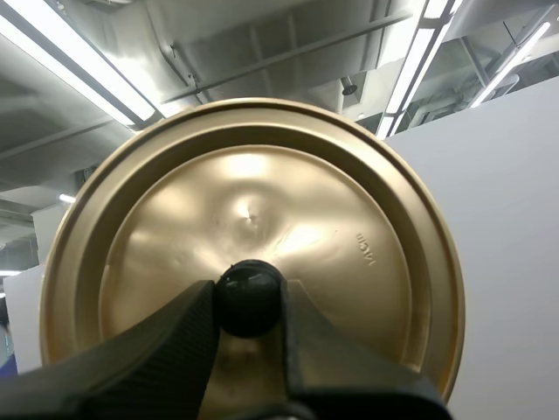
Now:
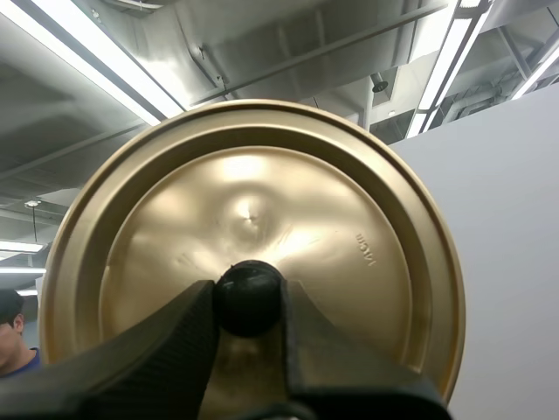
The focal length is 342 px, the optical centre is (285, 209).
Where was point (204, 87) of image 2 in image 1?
[176, 86]
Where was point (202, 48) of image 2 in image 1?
[173, 46]
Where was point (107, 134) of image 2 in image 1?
[73, 130]
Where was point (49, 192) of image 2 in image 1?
[9, 189]
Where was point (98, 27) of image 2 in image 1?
[64, 21]
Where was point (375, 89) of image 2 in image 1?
[344, 92]
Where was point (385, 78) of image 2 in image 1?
[354, 82]
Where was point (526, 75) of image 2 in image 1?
[485, 83]
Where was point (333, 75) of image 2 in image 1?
[304, 77]
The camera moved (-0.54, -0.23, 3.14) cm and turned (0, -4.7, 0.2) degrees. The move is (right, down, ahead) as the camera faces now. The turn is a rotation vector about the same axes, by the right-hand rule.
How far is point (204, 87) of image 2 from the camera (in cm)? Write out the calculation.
Match in image 1: (176, 86)
Lens distortion: small
Without the rotation = (176, 86) rotated by (0, 4.7, -0.2) degrees = (206, 89)
Shift in x = 206 - 204 = 2 px, too small to triangulate
Depth ≈ 218.8 cm
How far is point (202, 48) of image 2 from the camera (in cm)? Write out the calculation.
Match in image 1: (173, 46)
Lens distortion: small
Without the rotation = (173, 46) rotated by (0, 4.7, -0.2) degrees = (203, 50)
Shift in y = 50 - 48 = 2 px, too small to triangulate
Depth ≈ 192.0 cm
